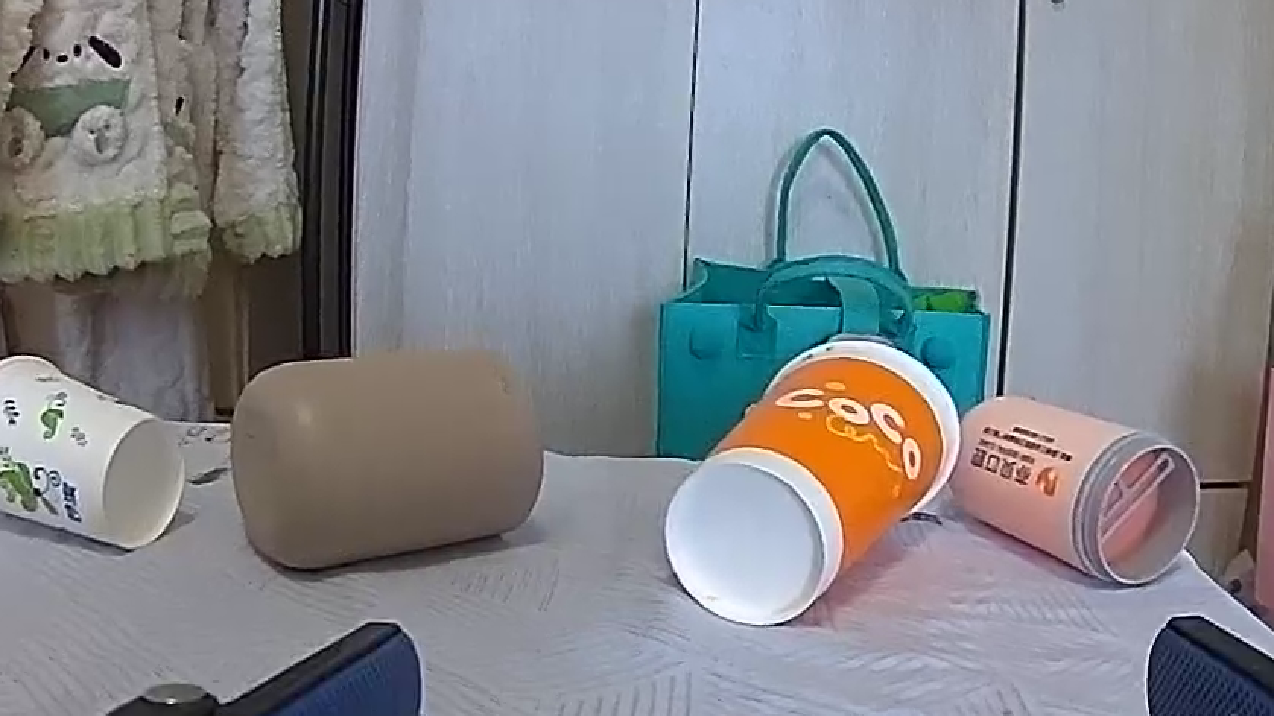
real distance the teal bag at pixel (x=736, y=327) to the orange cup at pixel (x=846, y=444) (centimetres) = 58.4
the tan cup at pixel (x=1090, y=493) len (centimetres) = 10.3
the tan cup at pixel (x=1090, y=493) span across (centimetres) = 5.8
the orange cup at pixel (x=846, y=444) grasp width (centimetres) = 6.4
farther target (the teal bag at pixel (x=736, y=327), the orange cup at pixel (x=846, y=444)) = teal bag
